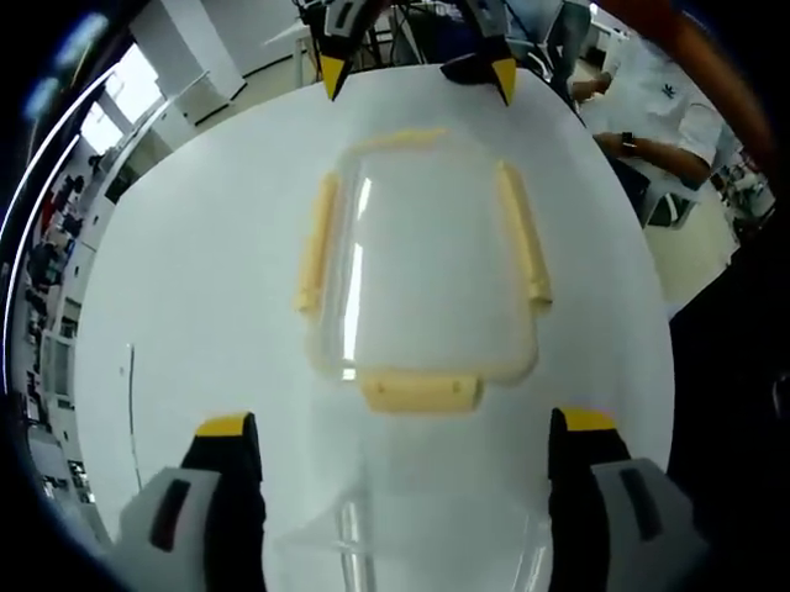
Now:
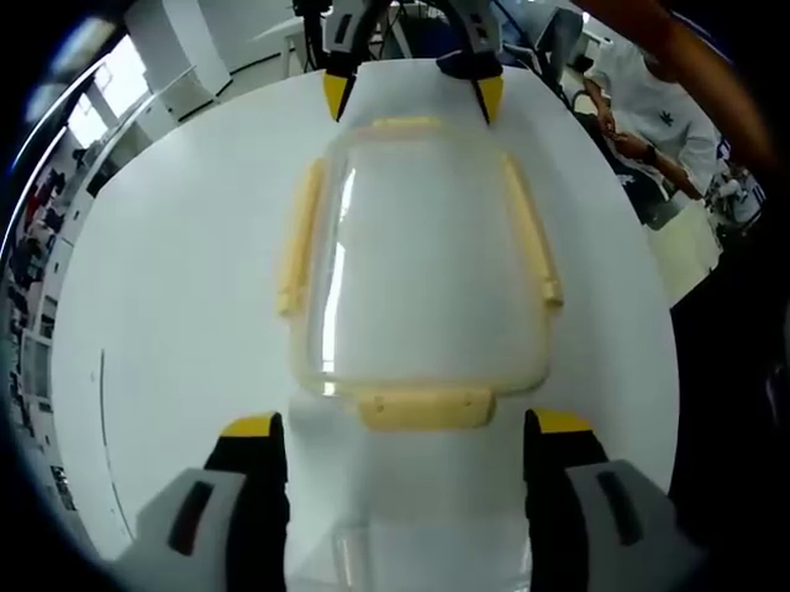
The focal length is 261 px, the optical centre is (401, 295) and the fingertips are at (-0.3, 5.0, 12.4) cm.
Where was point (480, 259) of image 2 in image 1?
[475, 262]
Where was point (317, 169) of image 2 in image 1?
[330, 182]
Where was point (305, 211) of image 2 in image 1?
[320, 220]
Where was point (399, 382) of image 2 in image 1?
[403, 369]
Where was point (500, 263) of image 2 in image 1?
[492, 265]
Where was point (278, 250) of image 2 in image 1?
[298, 254]
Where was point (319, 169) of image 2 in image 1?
[331, 182]
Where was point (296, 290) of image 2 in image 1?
[314, 289]
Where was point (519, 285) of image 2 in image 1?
[509, 285]
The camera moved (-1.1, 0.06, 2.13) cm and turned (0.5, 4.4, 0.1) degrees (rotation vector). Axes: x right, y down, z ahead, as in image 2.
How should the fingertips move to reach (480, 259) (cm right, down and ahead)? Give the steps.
Match in image 1: (475, 262)
Lens distortion: small
With the camera's turn undone = (475, 262) rotated by (-0.5, -4.4, -0.1) degrees = (454, 265)
Parallax in x = 454 − 480 = -26 px
Pixels from centre = 454 − 401 = 53 px
Depth = (focal length × move right − pixels from centre × move ahead) / parallax = (261 × (-1.1) − 53 × 2.13) / (-26) = (-287.1 − 112.89) / (-26) = -399.99 / (-26) = 15.4 cm
Right of the camera ≈ 4.9 cm
Down from the camera ≈ -2.2 cm
From the fingertips = (right, down, depth) − fingertips = (4.9, -2.2, 15.4) − (-0.3, 5.0, 12.4) = (5.2, -7.2, 3.0) cm
Would closing now pinch that exact spot? no
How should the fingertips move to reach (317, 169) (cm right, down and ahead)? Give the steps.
Match in image 1: (330, 182)
Lens distortion: too large to triangulate
Depth ≈ 17.6 cm
Right of the camera ≈ -6.4 cm
Down from the camera ≈ -9.6 cm
From the fingertips = (right, down, depth) − fingertips = (-6.4, -9.6, 17.6) − (-0.3, 5.0, 12.4) = (-6.1, -14.6, 5.2) cm
Would closing now pinch that exact spot? no
